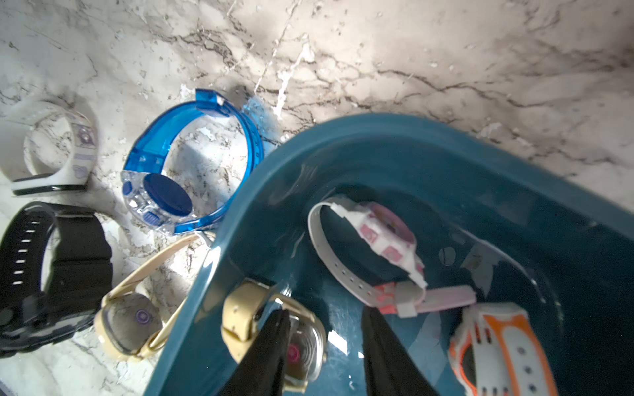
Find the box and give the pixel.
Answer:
(411, 143)

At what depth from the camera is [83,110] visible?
0.161 meters

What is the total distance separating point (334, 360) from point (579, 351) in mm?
117

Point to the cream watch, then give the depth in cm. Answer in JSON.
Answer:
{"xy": [243, 319], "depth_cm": 8.2}

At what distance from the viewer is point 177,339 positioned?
75 millimetres

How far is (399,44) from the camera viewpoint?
0.124 metres

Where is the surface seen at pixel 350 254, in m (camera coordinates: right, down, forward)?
(0.019, 0.031, 0.127)

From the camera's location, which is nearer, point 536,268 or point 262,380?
point 262,380

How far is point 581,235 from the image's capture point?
64 mm

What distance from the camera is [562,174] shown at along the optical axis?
11.3 cm

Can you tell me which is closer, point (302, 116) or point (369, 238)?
point (369, 238)

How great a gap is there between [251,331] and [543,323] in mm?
140

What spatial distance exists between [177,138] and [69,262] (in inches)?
3.58

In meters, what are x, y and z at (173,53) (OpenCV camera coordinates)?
(-0.096, -0.089, 0.148)

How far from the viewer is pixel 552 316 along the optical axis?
4.26 inches

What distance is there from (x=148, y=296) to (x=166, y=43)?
16.3 centimetres

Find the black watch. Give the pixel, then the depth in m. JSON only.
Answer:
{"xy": [78, 254], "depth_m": 0.133}

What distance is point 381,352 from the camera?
0.227ft

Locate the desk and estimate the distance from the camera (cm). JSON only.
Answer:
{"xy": [446, 51], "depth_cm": 12.0}

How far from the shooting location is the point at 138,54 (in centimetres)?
15.2

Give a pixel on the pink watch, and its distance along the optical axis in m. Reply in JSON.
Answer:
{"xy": [384, 237], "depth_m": 0.095}

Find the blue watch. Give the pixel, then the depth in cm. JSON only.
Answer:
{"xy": [164, 192], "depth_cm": 12.7}

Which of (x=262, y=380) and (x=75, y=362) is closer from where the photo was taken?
(x=262, y=380)
